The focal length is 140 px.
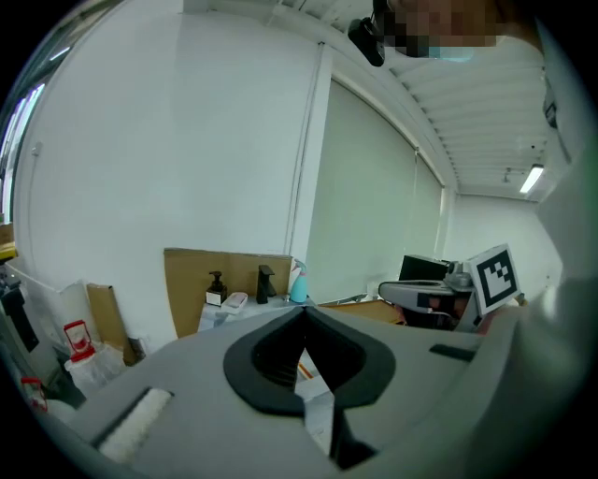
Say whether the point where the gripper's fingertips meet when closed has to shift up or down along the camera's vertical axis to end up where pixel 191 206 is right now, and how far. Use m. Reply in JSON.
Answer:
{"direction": "up", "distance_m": 0.194}

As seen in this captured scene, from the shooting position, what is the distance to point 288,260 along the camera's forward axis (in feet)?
2.346

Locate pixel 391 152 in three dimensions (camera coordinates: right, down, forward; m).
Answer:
(1.045, -0.993, 1.316)

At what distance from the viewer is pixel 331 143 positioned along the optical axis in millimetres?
943

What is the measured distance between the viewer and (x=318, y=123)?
67.7 cm

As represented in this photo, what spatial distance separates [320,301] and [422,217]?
2.239 meters

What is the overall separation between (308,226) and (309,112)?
682mm

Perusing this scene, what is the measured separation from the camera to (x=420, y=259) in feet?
3.254

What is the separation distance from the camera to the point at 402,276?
43.32 inches

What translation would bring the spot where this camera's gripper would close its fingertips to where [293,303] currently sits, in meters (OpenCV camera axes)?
(-0.044, 0.257, 0.528)

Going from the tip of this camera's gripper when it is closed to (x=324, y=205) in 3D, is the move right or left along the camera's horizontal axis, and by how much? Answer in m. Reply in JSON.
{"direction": "right", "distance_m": 0.162}

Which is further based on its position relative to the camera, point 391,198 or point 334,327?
point 391,198

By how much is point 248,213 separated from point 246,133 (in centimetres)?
39.2

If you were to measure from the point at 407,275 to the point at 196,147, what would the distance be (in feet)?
5.550

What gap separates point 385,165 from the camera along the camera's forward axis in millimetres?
1279

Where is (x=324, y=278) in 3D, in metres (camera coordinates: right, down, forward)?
(0.193, 0.327, 1.134)

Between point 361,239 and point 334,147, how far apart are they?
2.732ft

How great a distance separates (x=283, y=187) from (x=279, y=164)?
121mm

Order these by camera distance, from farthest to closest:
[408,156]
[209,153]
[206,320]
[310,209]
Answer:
[408,156] > [310,209] > [209,153] > [206,320]

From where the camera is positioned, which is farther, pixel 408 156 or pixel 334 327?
pixel 408 156

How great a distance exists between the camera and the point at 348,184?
3.545 feet

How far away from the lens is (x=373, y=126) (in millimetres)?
1129

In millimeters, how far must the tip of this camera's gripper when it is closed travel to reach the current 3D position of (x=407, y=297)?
150

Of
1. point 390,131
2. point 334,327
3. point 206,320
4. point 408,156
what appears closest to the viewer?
point 334,327

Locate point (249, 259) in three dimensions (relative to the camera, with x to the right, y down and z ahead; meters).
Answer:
(-0.245, 0.097, 0.633)

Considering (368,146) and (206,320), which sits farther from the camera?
(368,146)

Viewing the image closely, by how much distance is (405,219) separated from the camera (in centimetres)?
162.1
